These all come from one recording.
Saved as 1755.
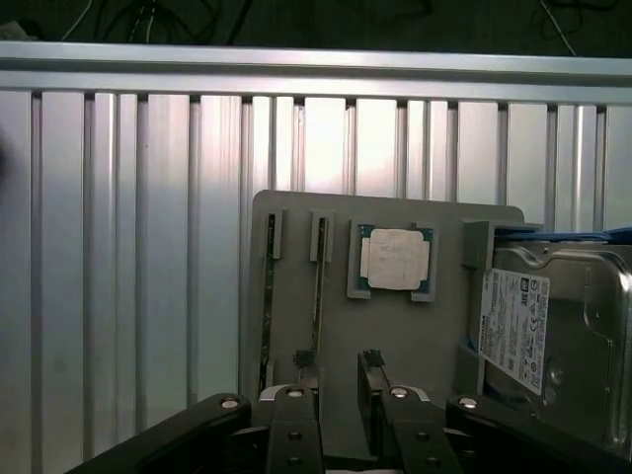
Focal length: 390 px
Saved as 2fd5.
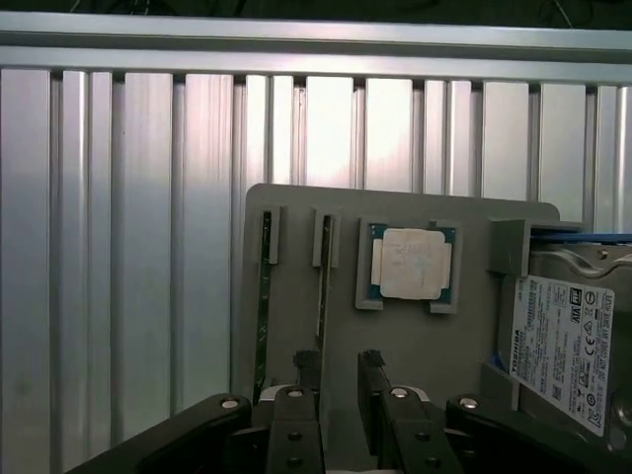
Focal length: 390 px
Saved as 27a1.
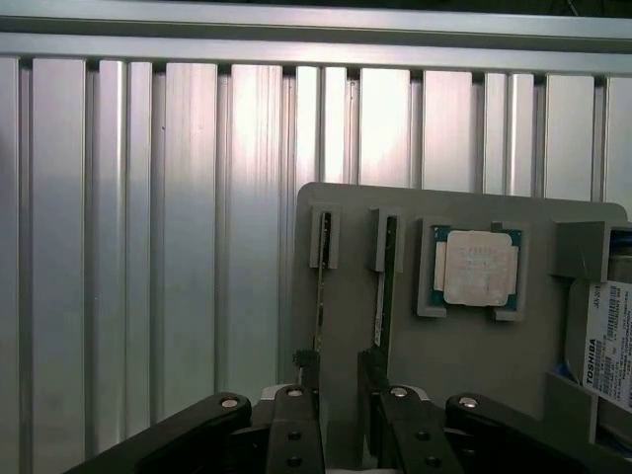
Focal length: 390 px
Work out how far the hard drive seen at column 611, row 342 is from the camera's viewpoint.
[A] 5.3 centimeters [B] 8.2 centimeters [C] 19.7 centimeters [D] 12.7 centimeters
C
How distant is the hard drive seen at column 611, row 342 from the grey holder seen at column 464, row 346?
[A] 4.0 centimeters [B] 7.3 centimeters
B
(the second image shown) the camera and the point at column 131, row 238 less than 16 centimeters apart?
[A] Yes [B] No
B
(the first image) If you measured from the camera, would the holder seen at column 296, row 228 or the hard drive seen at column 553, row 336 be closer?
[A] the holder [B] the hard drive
B
